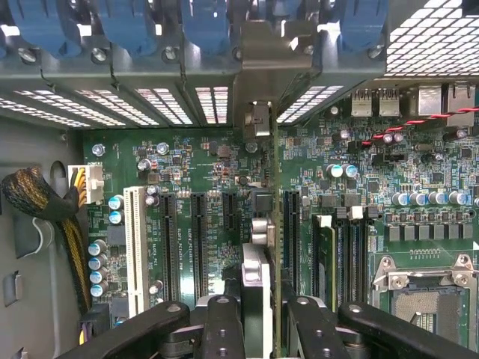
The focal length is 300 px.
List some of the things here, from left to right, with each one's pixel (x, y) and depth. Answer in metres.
- black cable bundle: [26, 190]; 0.126 m
- white power connector: [94, 179]; 0.176 m
- silver cylindrical capacitor: [95, 263]; 0.189 m
- silver cylindrical capacitor: [96, 277]; 0.189 m
- silver cylindrical capacitor: [97, 290]; 0.189 m
- silver cylindrical capacitor: [99, 246]; 0.188 m
- silver cylindrical capacitor: [116, 203]; 0.187 m
- white PCI slot: [137, 261]; 0.186 m
- silver cylindrical capacitor: [143, 164]; 0.186 m
- silver cylindrical capacitor: [150, 200]; 0.186 m
- silver cylindrical capacitor: [156, 286]; 0.192 m
- black PCIe slot: [168, 234]; 0.195 m
- black PCIe slot: [198, 200]; 0.192 m
- black PCIe slot: [229, 200]; 0.191 m
- black PCIe slot: [291, 211]; 0.194 m
- silver cylindrical capacitor: [333, 170]; 0.192 m
- silver cylindrical capacitor: [349, 171]; 0.194 m
- silver cylindrical capacitor: [398, 199]; 0.195 m
- silver cylindrical capacitor: [415, 199]; 0.195 m
- silver cylindrical capacitor: [455, 197]; 0.198 m

